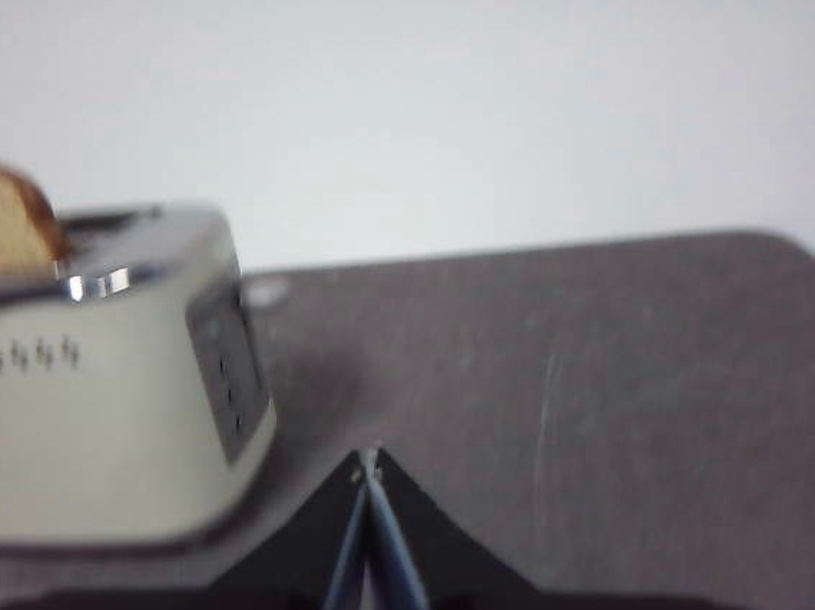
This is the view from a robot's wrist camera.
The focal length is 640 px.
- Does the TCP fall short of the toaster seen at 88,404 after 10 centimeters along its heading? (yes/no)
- Yes.
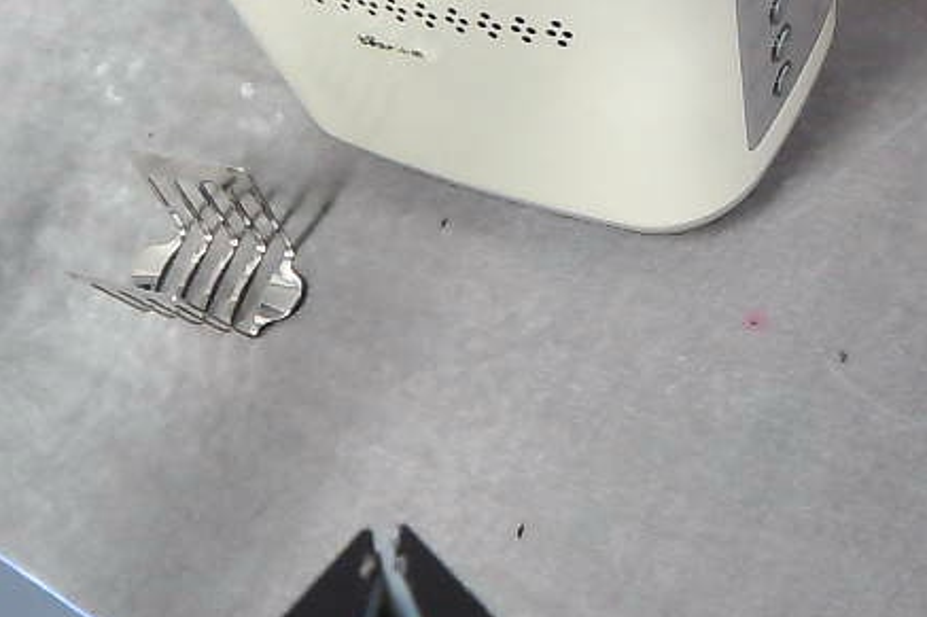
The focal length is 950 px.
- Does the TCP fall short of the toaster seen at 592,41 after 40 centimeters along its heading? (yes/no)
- No.
